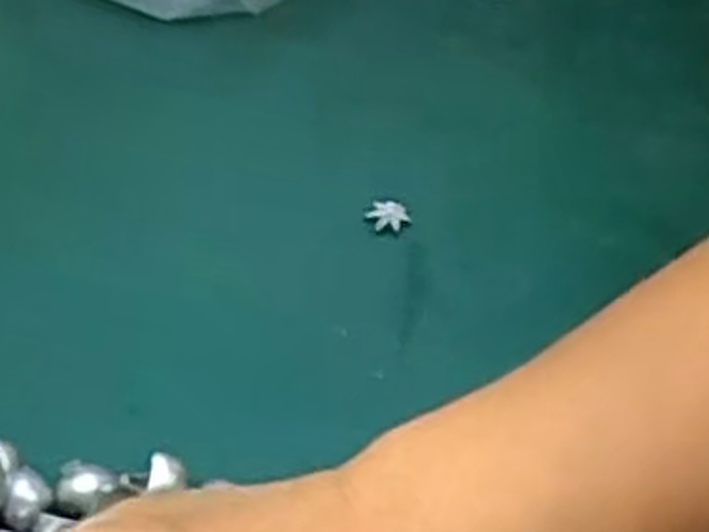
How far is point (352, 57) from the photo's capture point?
0.485 meters

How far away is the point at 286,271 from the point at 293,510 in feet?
0.521

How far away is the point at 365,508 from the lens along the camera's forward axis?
0.870 feet

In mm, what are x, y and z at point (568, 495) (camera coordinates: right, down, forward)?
(45, 48, 265)

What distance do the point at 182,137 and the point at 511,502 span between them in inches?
9.00

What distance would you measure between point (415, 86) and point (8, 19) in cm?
16.7

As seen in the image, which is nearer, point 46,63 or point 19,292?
point 19,292

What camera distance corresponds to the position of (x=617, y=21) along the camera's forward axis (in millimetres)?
518

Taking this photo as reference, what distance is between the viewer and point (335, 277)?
417 millimetres

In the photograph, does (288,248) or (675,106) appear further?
(675,106)

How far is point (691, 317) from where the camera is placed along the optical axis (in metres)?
0.292

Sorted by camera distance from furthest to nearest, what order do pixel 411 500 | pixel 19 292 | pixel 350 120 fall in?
pixel 350 120
pixel 19 292
pixel 411 500

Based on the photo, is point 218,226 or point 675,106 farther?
point 675,106

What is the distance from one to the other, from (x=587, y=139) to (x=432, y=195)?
7.1 cm

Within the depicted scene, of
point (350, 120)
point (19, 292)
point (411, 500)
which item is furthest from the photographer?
point (350, 120)

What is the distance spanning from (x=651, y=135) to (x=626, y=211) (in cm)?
4.8

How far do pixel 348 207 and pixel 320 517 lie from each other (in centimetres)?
18.1

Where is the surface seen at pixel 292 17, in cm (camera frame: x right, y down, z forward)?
(-2.5, -9.9, 49.0)

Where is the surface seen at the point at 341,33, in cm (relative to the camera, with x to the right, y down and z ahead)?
(-0.5, -9.3, 49.0)

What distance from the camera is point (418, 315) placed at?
40.9 cm

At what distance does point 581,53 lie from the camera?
501mm

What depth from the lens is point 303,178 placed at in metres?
0.436

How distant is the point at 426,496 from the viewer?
267 millimetres
